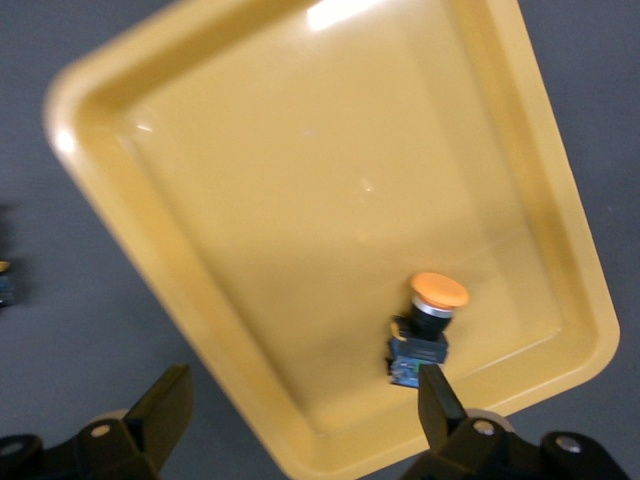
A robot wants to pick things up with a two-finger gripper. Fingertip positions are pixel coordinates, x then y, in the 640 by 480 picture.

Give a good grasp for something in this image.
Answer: [[380, 312], [452, 335]]

